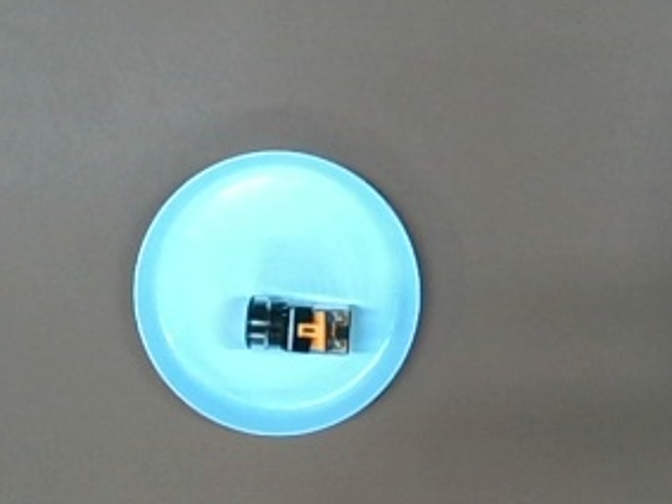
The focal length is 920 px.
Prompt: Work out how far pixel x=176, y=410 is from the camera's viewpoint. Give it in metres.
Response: 0.624m or so.

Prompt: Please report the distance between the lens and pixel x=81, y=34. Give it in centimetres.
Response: Looks like 60.8cm.

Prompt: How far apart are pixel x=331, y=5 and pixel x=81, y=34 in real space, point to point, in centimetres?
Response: Around 16.3cm.

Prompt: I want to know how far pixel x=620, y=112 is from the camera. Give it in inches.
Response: 23.7in, roughly.

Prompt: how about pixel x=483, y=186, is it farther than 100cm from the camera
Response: Nope.

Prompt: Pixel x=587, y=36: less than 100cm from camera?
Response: Yep.

